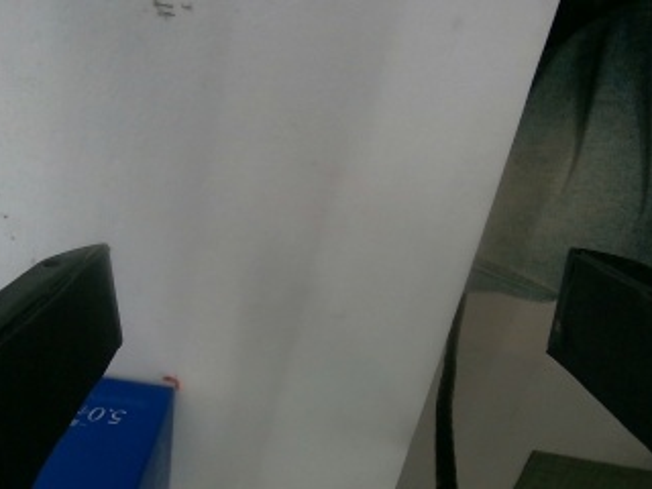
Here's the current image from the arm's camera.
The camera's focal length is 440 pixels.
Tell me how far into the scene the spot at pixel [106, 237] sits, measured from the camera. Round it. That's 21 cm.
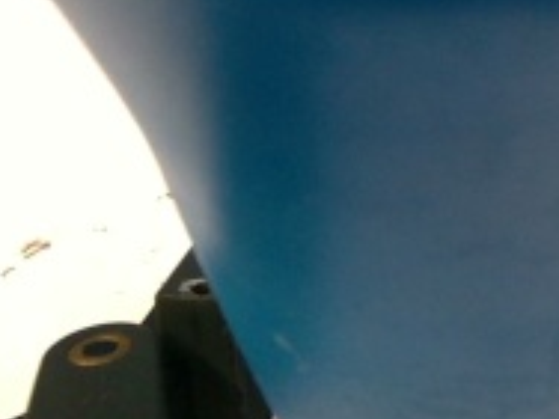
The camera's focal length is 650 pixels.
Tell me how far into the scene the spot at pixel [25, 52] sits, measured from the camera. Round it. That's 28 cm.
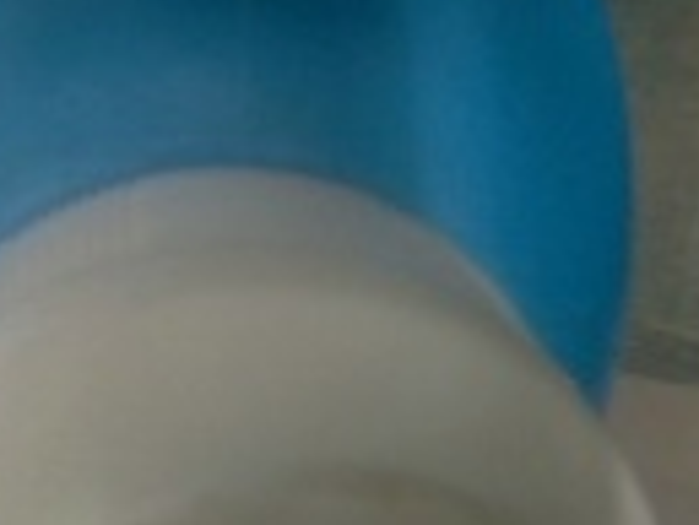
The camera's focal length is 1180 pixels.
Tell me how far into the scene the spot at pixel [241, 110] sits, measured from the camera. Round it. That's 9 cm.
